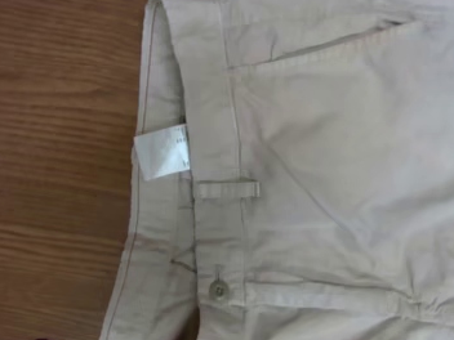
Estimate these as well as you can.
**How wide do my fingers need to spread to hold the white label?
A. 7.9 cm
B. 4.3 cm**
B.

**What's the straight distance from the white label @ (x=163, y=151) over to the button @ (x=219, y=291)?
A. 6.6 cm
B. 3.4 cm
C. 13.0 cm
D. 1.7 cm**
C.

